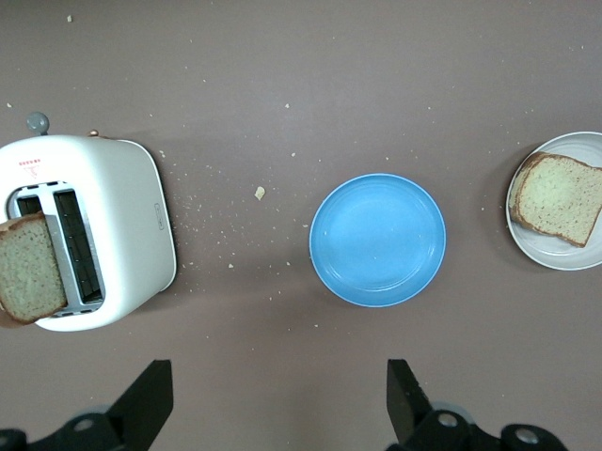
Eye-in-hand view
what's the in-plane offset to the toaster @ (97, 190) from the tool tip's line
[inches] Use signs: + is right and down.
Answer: -8.4, -3.3
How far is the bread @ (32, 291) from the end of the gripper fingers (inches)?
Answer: 13.5
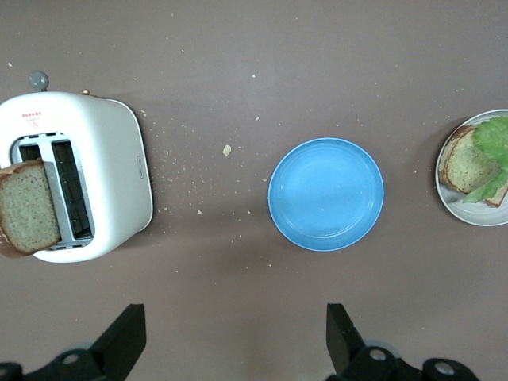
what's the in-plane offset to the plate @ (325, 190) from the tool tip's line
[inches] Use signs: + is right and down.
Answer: 5.2, -1.4
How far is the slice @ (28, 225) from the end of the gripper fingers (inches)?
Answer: 12.8
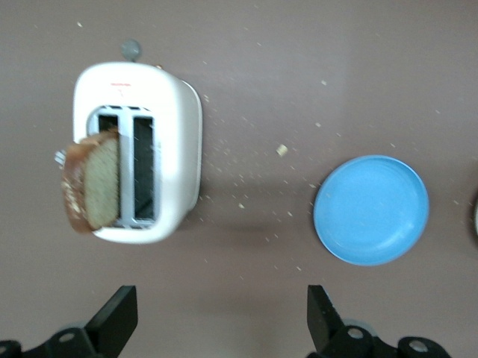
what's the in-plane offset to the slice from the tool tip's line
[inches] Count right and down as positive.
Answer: -5.6, -2.0
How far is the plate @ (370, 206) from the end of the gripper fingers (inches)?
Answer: 16.9
